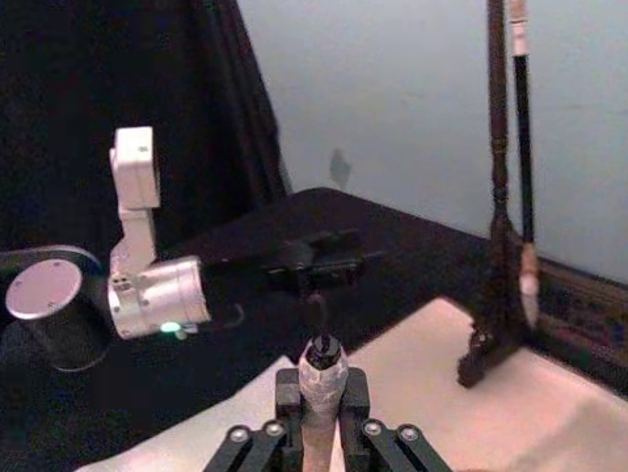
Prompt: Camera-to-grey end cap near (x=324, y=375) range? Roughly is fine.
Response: 144 mm

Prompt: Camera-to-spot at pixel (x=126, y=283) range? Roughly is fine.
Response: 395 mm

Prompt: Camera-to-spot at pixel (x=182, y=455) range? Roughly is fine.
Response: 444 mm

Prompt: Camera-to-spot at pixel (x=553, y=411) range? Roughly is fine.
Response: 412 mm

